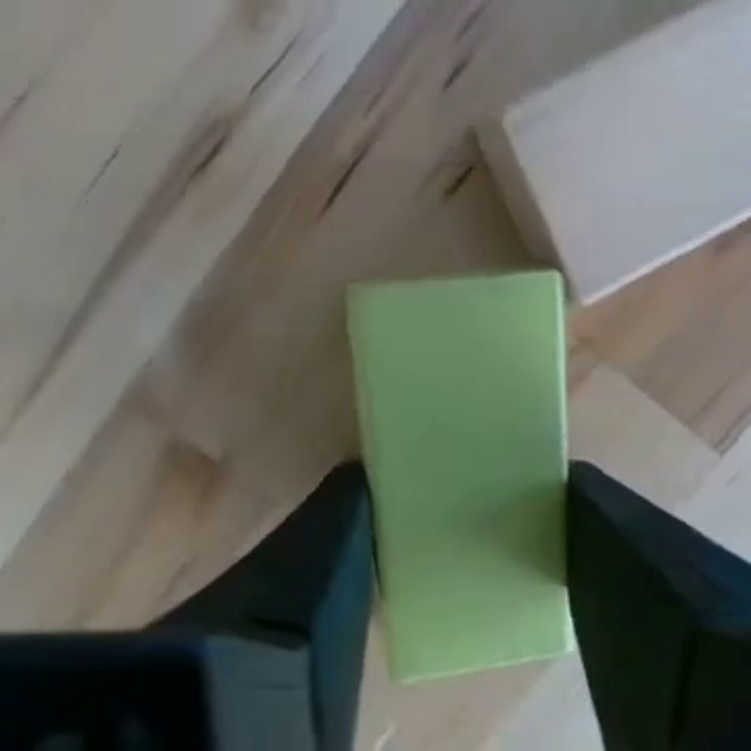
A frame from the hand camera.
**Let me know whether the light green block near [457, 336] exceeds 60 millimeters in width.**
No

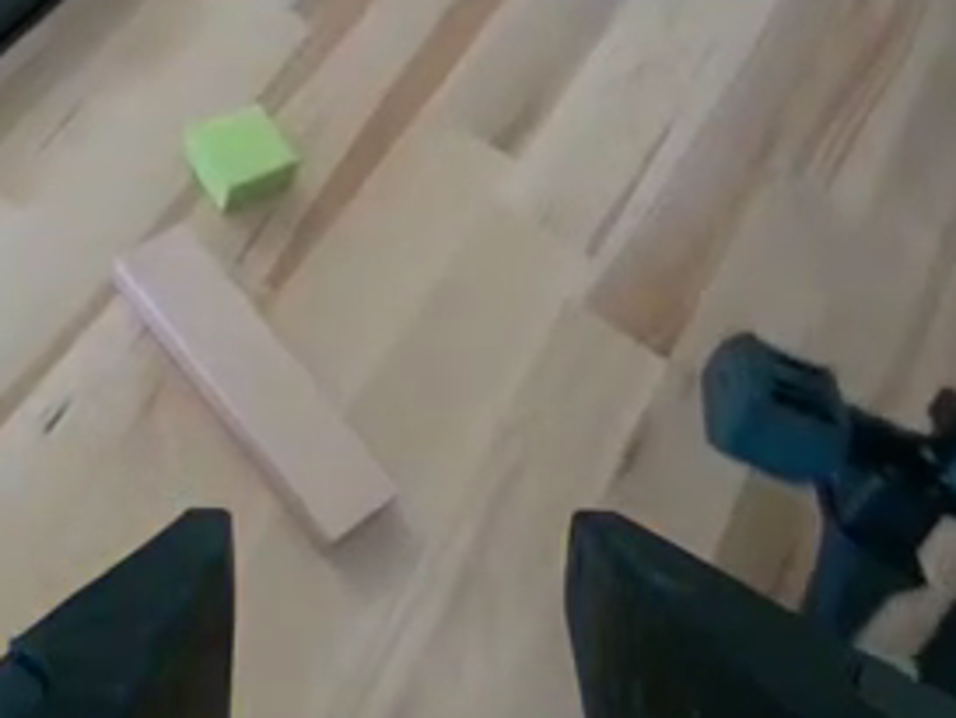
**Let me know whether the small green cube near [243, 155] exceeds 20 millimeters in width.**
Yes

